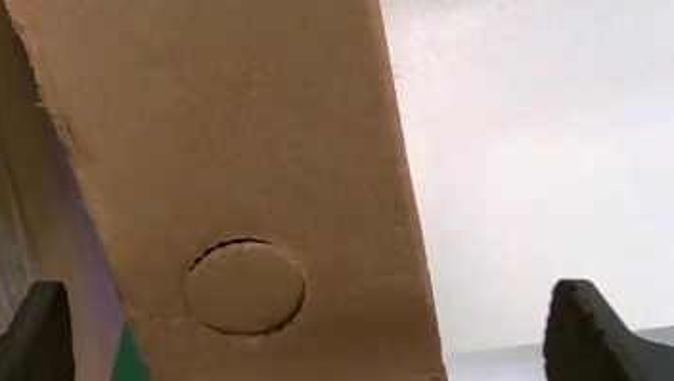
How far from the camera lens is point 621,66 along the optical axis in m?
0.402

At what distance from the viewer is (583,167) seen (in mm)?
426

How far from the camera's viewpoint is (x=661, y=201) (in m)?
0.441

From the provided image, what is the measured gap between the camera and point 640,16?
0.391m

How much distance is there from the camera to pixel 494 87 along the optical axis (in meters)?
0.400

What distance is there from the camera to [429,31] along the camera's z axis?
0.383m

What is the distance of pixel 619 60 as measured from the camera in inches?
15.75

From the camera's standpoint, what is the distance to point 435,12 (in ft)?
1.243

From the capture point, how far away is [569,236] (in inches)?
17.51
